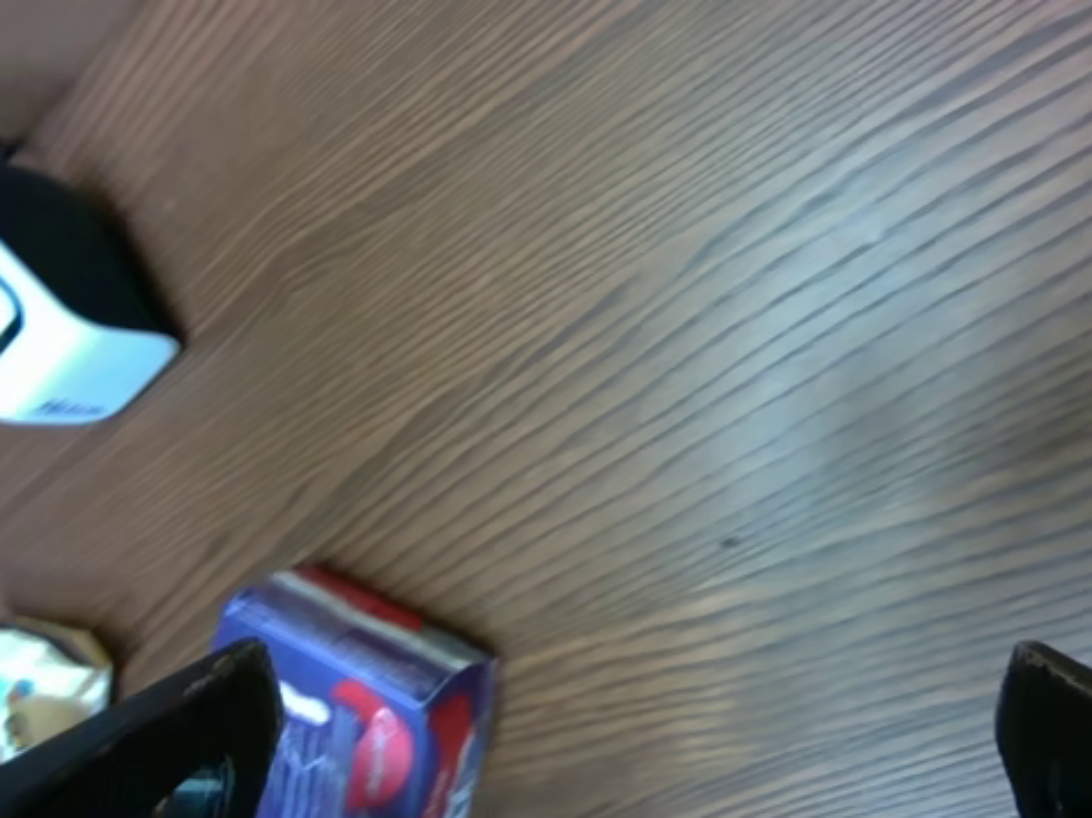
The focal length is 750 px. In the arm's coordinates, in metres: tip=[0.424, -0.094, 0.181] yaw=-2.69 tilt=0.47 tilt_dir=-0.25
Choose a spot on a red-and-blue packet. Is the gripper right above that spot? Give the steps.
Red-and-blue packet: pixel (382, 678)
Where the gripper would land: (825, 441)
Error right in the picture ≈ -0.162 m
Error up in the picture ≈ -0.100 m
Picture right, in the arm's axes = (cos(yaw), sin(yaw)) = (cos(-2.69), sin(-2.69)) = (-0.900, -0.436)
Picture up, in the arm's axes = (-sin(yaw), cos(yaw)) = (0.436, -0.900)
Move = error right * picture right + error up * picture up = -0.162 * (-0.900, -0.436) + (-0.100) * (0.436, -0.900) = (0.102, 0.161) m
Target = tip + move = (0.424, -0.094) + (0.102, 0.161) = (0.526, 0.067) m
Length of the move = sqrt(0.102^2 + 0.161^2) = 0.191 m
Lined up (within 0.02 m)? 0.191 >= 0.02, so no
